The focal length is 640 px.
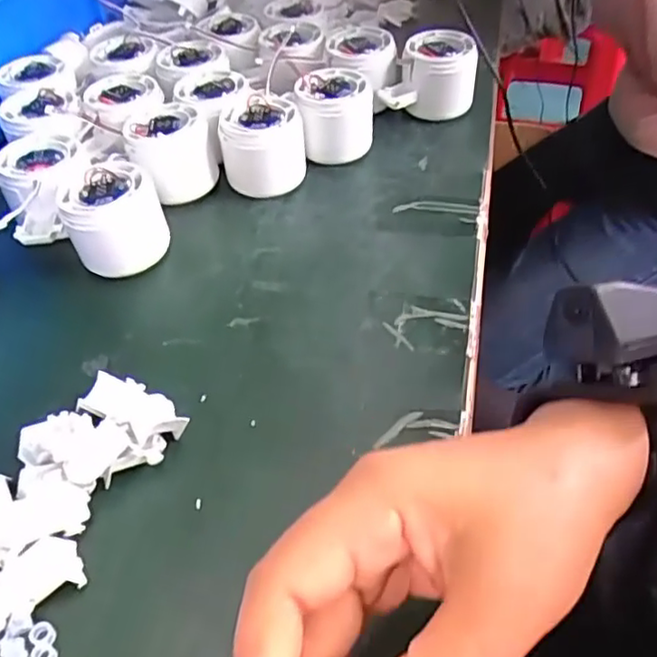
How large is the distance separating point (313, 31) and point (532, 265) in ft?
1.22

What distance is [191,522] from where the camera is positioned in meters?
0.29

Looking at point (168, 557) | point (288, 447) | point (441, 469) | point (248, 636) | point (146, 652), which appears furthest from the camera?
point (288, 447)

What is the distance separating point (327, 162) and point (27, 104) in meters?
0.22

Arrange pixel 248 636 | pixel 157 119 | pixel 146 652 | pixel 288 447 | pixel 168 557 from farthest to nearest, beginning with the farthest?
pixel 157 119
pixel 288 447
pixel 168 557
pixel 146 652
pixel 248 636

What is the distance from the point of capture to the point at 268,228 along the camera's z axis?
0.44 m

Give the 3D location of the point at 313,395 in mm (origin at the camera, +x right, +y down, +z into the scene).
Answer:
(-8, 35, 338)

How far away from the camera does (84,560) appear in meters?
0.28

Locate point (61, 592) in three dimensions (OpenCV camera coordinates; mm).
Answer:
(-112, 110, 269)

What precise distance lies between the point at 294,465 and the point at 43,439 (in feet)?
0.40

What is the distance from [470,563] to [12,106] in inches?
17.92

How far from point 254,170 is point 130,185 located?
9.7cm

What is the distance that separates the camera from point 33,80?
489 mm

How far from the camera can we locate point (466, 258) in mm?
406

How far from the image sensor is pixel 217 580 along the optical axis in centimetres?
27.6

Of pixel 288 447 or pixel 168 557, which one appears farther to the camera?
pixel 288 447

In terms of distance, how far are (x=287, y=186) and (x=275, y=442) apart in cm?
21.8

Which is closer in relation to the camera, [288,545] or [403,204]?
[288,545]

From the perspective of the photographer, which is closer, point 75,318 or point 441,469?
point 441,469

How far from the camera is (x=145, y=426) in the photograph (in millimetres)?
315

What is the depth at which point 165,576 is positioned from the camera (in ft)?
0.91

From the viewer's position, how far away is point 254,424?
32.8 cm

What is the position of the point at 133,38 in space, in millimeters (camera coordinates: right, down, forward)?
(-160, -238, 527)
